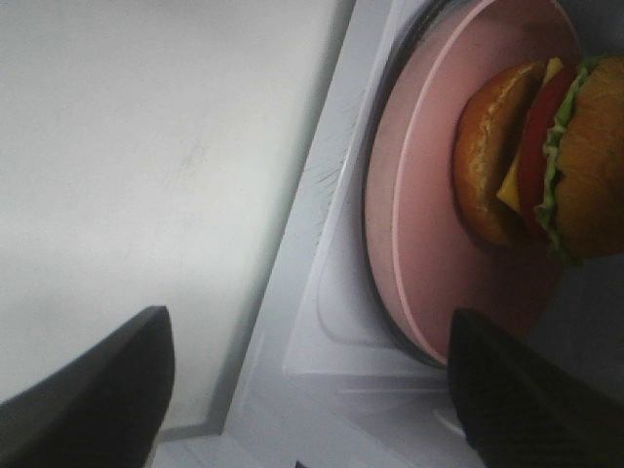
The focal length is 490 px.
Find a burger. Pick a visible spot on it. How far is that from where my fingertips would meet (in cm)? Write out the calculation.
Where the fingertips would meet: pixel (312, 342), depth ~ 12.0 cm
Burger: pixel (538, 155), depth ~ 24.3 cm
Ahead = object depth - fingertip depth = 24.3 - 12.0 = 12.3 cm
Right of the fingertips ~ 11.2 cm
Down from the fingertips ~ -6.1 cm
Straight-line distance = sqrt(ahead**2 + right**2 + down**2) = sqrt(12.3**2 + 11.2**2 + (-6.1)**2) = 17.7 cm
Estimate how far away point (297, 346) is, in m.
0.207
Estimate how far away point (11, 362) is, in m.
0.197
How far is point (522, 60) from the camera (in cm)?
29.1
